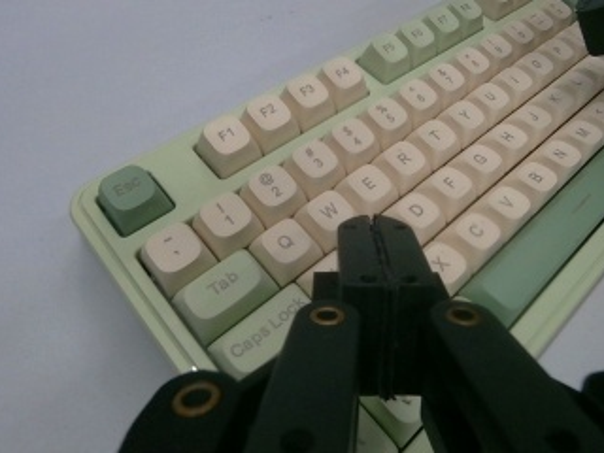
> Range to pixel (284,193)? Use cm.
About 14.0 cm.
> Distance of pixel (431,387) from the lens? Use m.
The depth is 0.069 m.
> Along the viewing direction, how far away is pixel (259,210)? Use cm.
It's about 13.9 cm away.
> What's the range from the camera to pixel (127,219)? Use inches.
Roughly 5.3 in from the viewpoint.
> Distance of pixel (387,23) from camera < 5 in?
No
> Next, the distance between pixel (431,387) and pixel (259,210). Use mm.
About 85 mm apart.
